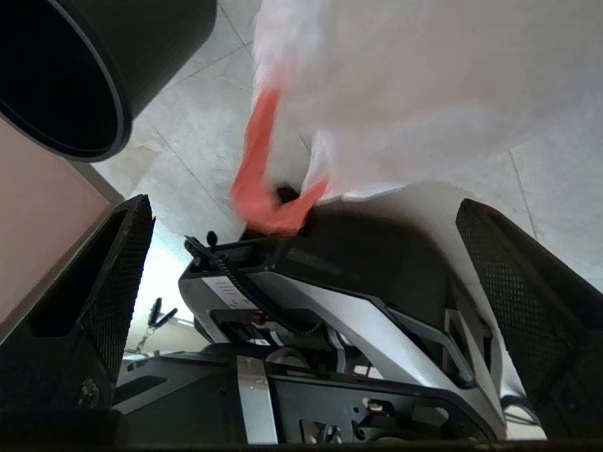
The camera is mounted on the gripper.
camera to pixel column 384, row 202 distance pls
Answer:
The depth is 77.3cm.
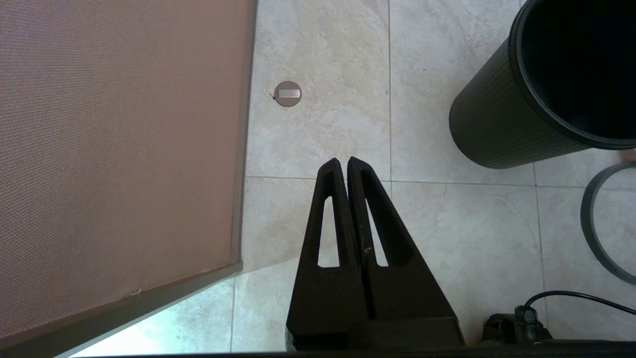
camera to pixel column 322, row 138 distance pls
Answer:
The depth is 70.4cm.
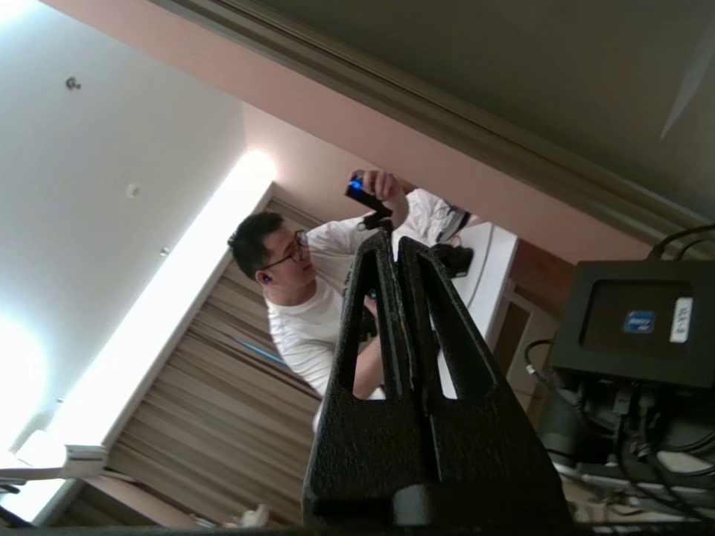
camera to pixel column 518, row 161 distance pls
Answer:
The depth is 98.2cm.
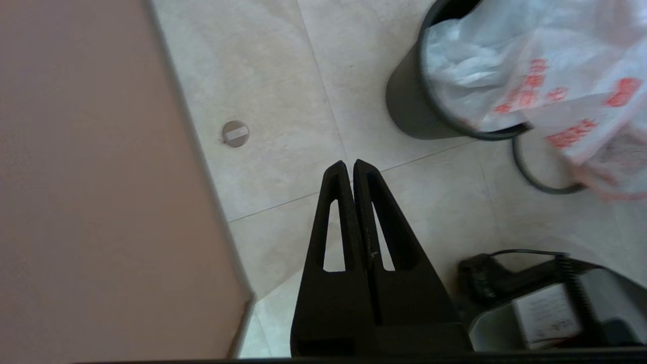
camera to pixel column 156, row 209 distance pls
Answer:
The depth is 44.2cm.
